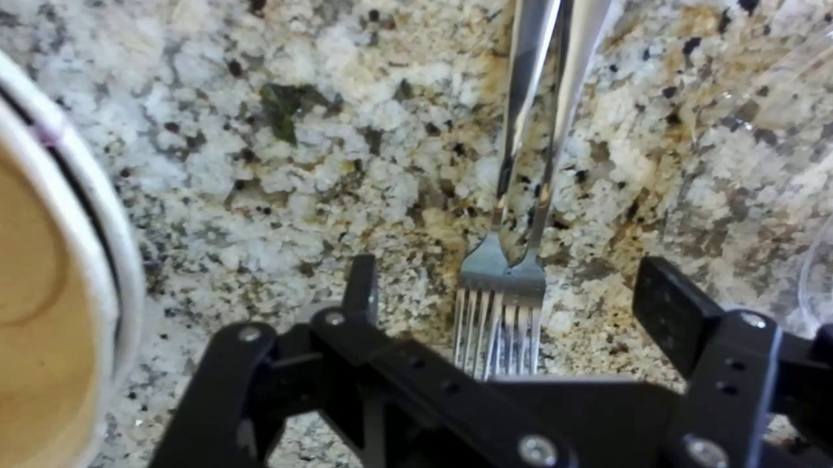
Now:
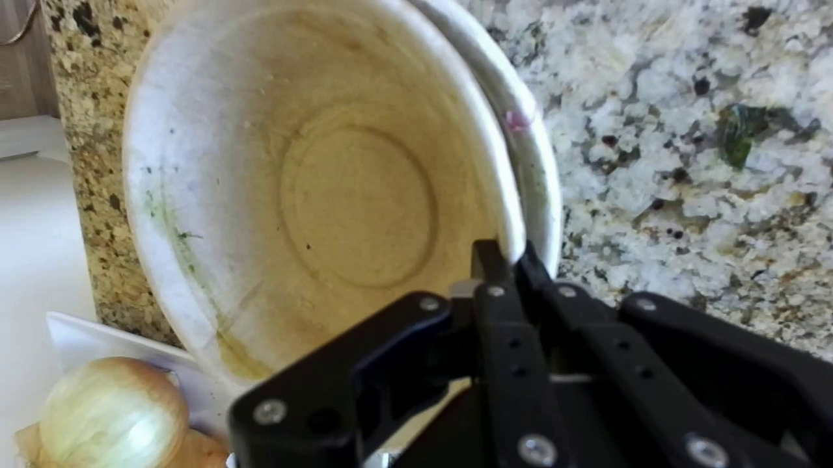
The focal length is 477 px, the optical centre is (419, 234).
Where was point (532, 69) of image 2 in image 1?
[63, 56]
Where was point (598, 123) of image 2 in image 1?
[154, 111]
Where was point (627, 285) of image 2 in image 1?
[241, 264]
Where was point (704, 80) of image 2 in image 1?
[235, 62]
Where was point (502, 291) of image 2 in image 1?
on the gripper
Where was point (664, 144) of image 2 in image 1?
[223, 127]
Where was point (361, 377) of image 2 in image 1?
on the gripper
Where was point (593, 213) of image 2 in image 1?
[185, 201]
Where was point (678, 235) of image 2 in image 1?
[267, 211]
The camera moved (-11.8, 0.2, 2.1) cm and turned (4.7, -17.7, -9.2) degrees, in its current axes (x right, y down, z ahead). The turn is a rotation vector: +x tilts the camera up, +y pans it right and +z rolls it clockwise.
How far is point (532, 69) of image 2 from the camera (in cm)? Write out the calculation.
In image 1: (63, 56)
Lens distortion: small
With the camera's turn undone = (63, 56) rotated by (-4.7, 17.7, 9.2) degrees = (283, 87)
Disparity in x = 283 − 532 = -249 px
Pixels from centre = 283 − 419 = -136 px
Depth = (focal length × move right − pixels from centre × move ahead) ÷ disparity = (477 × (-11.8) − (-136) × 2.1) ÷ (-249) = (-5628.6 − (-285.6)) ÷ (-249) = -5343 ÷ (-249) = 21.5 cm
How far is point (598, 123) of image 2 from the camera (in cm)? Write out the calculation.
In image 1: (154, 111)
Lens distortion: small
With the camera's turn undone = (154, 111) rotated by (-4.7, 17.7, 9.2) degrees = (342, 138)
Disparity in x = 342 − 598 = -256 px
Pixels from centre = 342 − 419 = -77 px
Depth = (focal length × move right − pixels from centre × move ahead) ÷ disparity = (477 × (-11.8) − (-77) × 2.1) ÷ (-256) = (-5628.6 − (-161.7)) ÷ (-256) = -5466.9 ÷ (-256) = 21.4 cm
